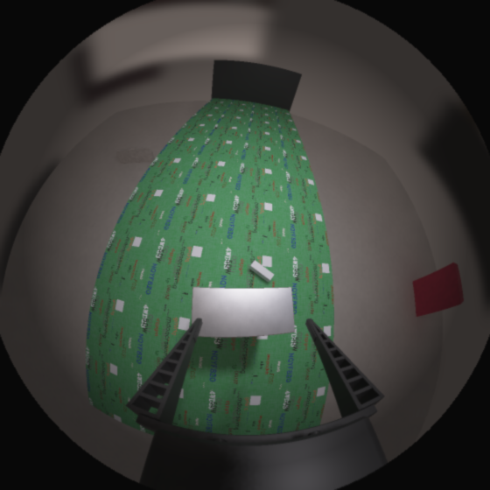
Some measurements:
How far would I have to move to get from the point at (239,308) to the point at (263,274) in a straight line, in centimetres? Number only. 18.8
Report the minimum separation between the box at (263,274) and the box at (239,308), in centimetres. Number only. 4.8
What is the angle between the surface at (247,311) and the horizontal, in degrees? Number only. 0
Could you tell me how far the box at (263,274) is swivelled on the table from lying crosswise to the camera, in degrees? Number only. 37
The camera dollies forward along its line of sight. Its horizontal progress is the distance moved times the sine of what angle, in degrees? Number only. 26
